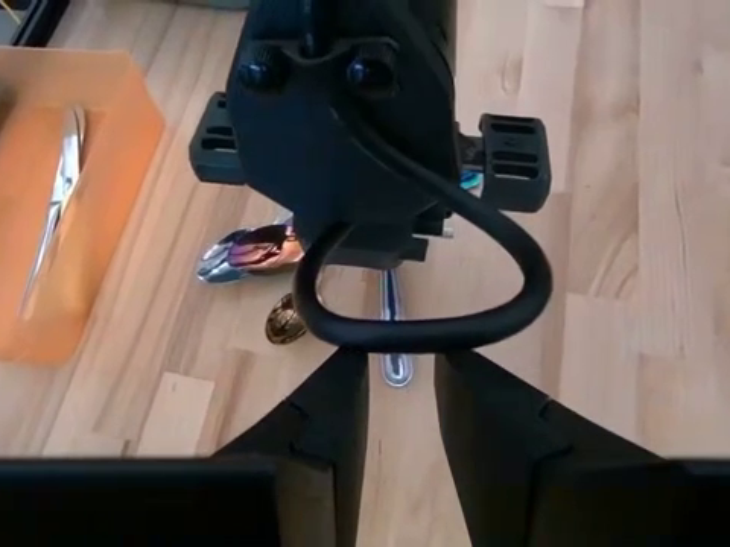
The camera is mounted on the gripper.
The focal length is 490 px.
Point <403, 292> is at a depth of 35.6 centimetres.
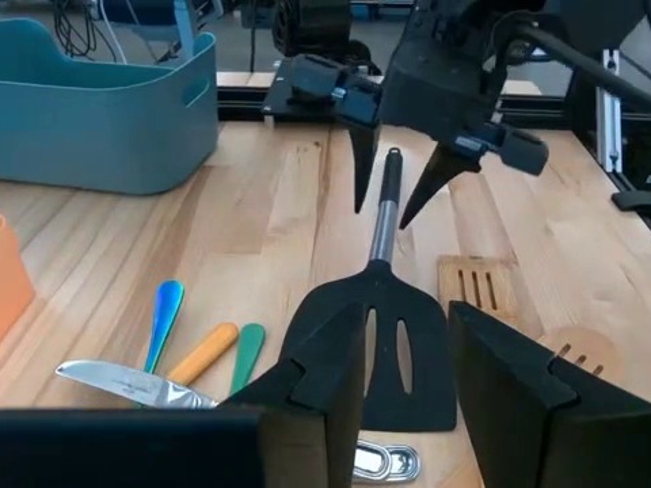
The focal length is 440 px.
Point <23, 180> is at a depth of 48.6 centimetres.
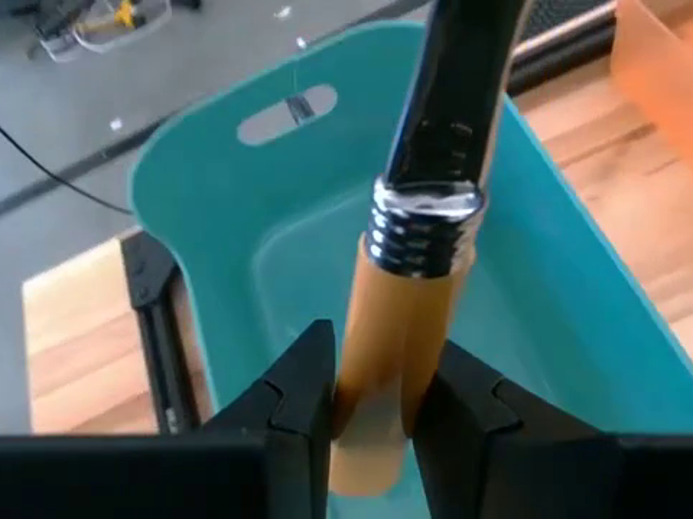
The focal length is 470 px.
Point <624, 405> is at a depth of 20.5 centimetres.
